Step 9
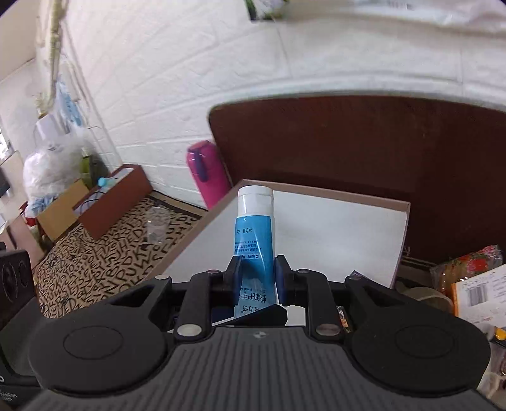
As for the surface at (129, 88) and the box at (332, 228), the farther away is the surface at (129, 88).
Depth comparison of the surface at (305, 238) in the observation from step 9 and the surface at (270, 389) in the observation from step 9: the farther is the surface at (305, 238) in the observation from step 9.
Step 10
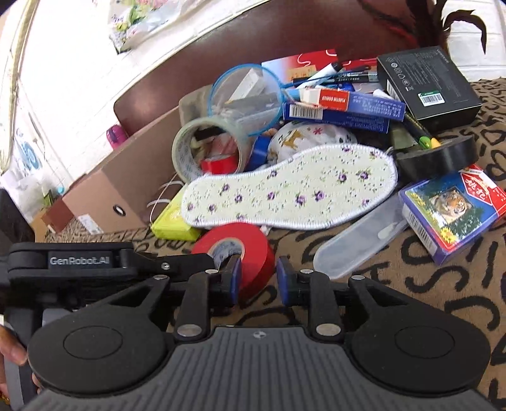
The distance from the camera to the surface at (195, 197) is 25.9 cm.
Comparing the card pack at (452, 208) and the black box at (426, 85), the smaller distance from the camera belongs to the card pack.
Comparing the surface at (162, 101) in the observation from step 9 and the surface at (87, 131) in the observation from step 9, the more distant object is the surface at (87, 131) in the observation from step 9.
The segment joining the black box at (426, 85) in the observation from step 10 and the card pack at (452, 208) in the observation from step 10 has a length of 15.2 cm.
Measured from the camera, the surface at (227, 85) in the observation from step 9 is 32.2 cm away.
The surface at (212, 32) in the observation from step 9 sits 26.9 cm from the camera.
